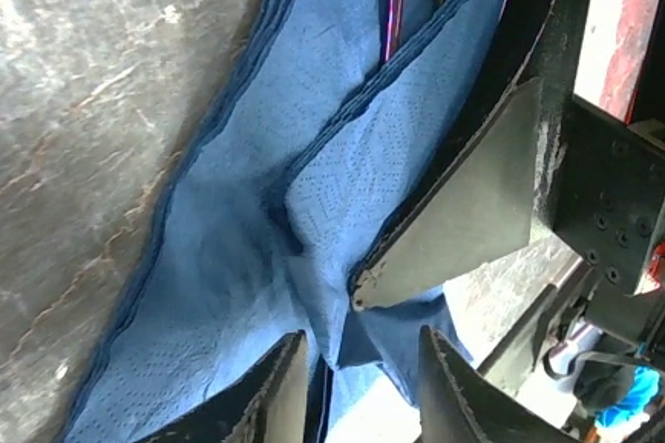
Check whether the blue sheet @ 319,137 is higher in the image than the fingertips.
yes

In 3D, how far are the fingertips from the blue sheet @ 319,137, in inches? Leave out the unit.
2.0

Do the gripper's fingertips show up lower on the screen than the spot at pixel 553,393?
no

